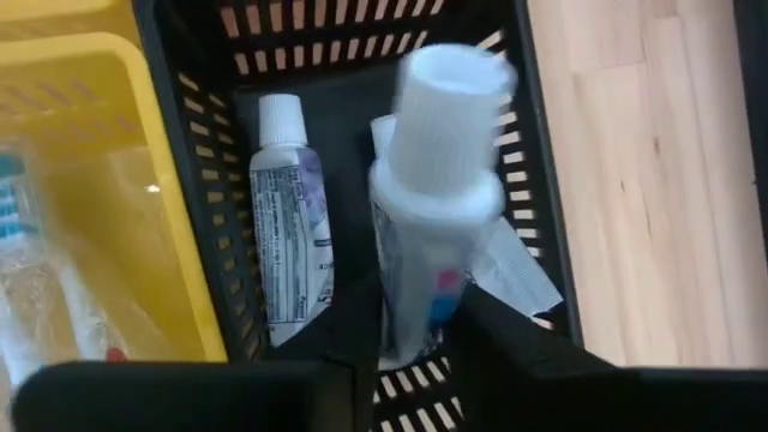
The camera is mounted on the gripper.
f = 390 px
Say the depth of the ribbed white cap located at x=281, y=118. Roughly is fine. Answer in a sentence.
The z-distance from the camera to the ribbed white cap located at x=281, y=118 is 14cm.
Checking: how far is the yellow basket located at x=81, y=118 from the ribbed white cap located at x=281, y=118? Roughly is fine. Answer in a sentence.
A string stretched from the yellow basket located at x=81, y=118 to the ribbed white cap located at x=281, y=118 would measure 6cm.
Would a 3cm slot accommodate the ribbed white cap located at x=281, y=118 widthwise?
yes
